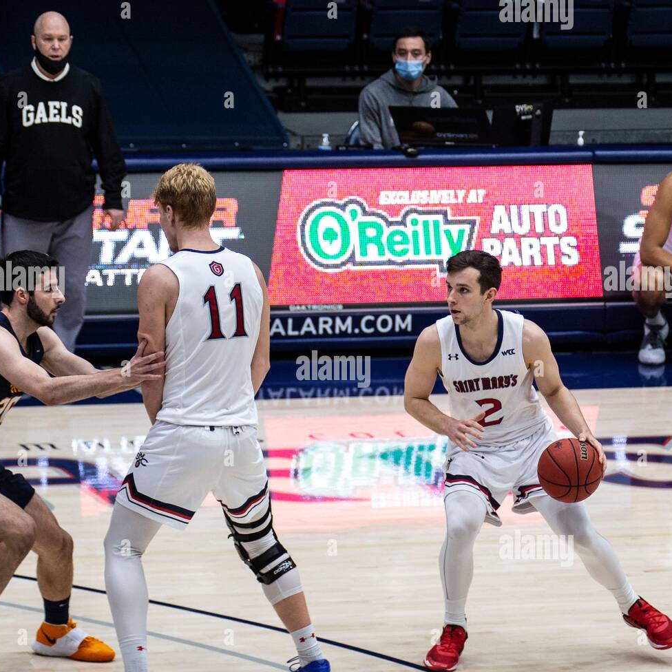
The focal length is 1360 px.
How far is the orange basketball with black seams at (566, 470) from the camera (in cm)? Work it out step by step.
Edge pixels: (537, 470), (604, 470)
Real size ≈ 24.6 cm
Size in the image = 604 - 537 = 67 px
Depth = focal length · real size / size in the image = 1360 · 24.6 / 67 = 499.3 cm
